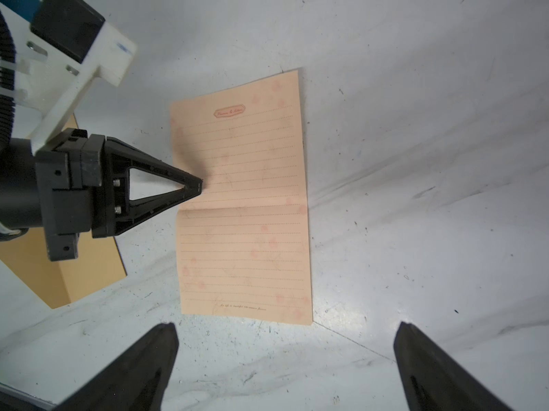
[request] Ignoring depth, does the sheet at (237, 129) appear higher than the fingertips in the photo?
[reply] Yes.
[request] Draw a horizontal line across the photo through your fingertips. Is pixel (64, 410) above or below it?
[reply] Pixel (64, 410) appears below the fingertips in the photo.
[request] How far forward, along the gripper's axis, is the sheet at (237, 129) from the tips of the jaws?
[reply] About 17.0 cm along the axis.
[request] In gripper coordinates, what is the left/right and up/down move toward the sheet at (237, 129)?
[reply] Shift 5.0 cm to the left and 4.9 cm up.
